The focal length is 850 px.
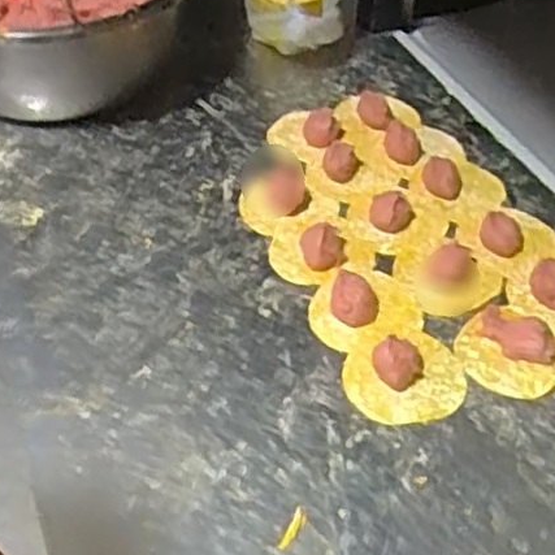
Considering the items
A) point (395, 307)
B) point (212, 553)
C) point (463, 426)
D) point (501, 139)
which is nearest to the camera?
point (212, 553)

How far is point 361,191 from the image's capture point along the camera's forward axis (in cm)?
74.7

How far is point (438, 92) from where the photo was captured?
33.76 inches

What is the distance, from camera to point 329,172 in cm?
76.7

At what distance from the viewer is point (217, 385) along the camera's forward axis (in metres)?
0.600

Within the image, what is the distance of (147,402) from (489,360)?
0.245m

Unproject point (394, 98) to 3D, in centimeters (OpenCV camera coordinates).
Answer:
(11.6, -17.9, 83.7)

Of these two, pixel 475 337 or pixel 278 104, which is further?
pixel 278 104

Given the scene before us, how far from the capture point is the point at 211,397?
59.2 centimetres

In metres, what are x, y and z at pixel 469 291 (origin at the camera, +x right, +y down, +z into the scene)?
(0.148, 0.011, 0.657)

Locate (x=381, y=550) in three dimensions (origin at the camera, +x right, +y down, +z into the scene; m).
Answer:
(0.062, 0.163, 0.517)

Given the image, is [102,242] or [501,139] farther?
[501,139]

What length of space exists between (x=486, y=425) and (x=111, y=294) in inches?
11.58

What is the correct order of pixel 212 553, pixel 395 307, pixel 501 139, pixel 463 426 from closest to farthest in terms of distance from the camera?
pixel 212 553 < pixel 463 426 < pixel 395 307 < pixel 501 139

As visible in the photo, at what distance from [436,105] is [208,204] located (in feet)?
0.877

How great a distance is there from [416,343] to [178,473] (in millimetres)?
200

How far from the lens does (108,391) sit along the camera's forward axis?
23.29 inches

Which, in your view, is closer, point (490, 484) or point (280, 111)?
point (490, 484)

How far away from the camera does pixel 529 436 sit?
0.574m

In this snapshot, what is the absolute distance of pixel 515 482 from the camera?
551 mm

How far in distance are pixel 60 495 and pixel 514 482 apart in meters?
0.288

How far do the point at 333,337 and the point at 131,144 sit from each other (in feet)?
0.950

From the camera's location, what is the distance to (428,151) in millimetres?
776
